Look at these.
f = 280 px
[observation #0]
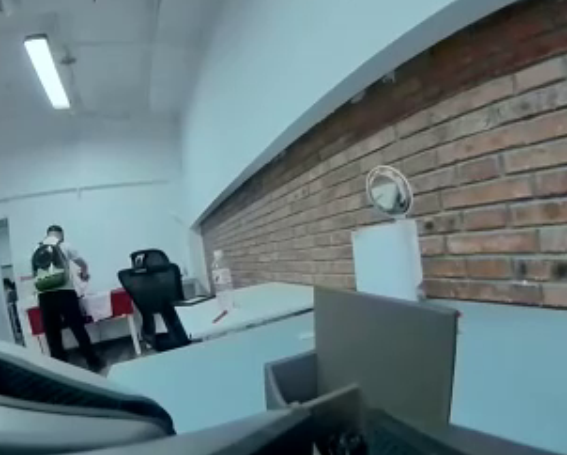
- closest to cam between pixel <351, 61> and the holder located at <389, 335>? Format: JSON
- {"answer": "holder located at <389, 335>"}
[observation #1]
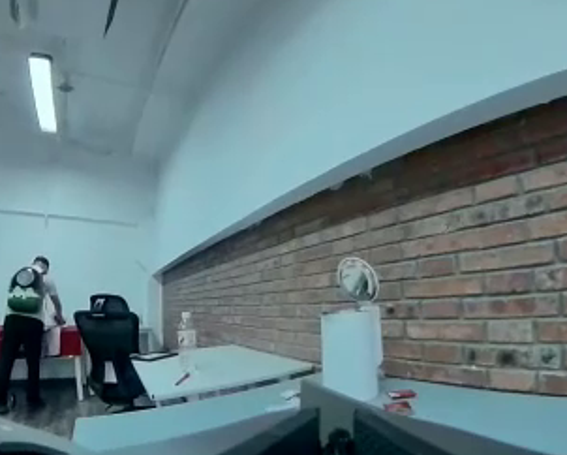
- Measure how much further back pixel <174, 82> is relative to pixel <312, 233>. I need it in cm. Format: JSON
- {"answer_cm": 155.5}
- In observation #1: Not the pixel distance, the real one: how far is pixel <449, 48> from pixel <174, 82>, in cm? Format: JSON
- {"answer_cm": 272.9}
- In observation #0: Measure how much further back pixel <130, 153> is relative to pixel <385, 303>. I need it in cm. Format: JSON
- {"answer_cm": 362.7}
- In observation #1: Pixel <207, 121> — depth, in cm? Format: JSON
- {"answer_cm": 224.4}
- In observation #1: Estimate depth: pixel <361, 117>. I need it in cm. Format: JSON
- {"answer_cm": 81.3}
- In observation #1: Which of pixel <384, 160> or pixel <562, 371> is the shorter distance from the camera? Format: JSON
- {"answer": "pixel <562, 371>"}
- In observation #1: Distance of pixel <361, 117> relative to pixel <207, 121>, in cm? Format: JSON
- {"answer_cm": 172.9}
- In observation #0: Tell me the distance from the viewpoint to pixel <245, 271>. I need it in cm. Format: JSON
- {"answer_cm": 220.5}
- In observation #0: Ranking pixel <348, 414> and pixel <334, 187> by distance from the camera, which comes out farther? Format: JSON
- {"answer": "pixel <334, 187>"}
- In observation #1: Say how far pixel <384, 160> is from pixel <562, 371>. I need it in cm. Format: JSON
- {"answer_cm": 71.3}
